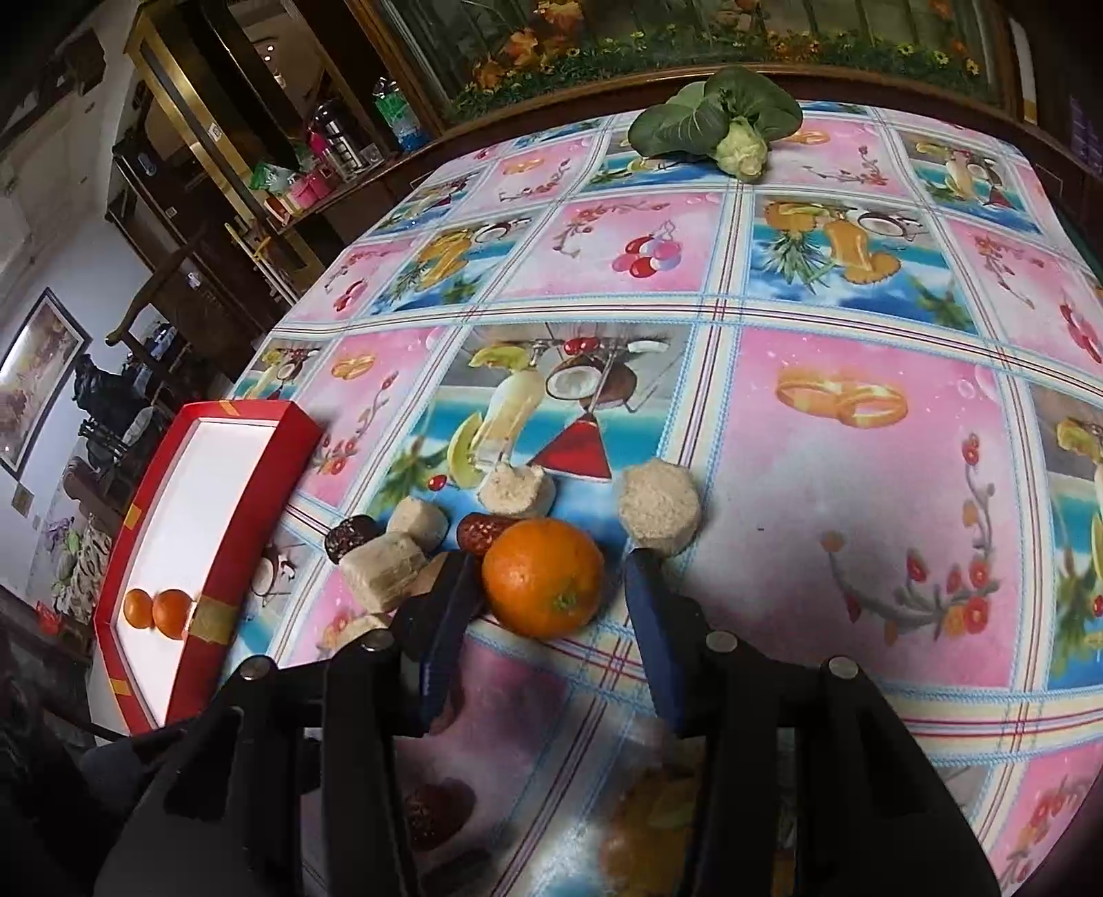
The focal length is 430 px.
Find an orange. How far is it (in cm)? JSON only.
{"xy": [542, 571], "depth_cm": 10.4}
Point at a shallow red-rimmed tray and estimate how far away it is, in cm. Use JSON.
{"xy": [224, 471], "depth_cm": 26.2}
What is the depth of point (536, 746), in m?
0.106
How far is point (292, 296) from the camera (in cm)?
172.4
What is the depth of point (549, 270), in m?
0.242
